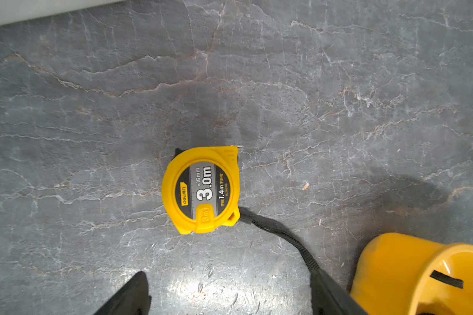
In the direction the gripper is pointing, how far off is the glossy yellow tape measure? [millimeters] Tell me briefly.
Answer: The glossy yellow tape measure: 63 millimeters.
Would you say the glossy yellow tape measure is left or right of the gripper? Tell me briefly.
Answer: Going by the photo, left.
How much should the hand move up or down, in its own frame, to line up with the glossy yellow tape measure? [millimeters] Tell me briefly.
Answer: 20 millimeters up in the wrist view.
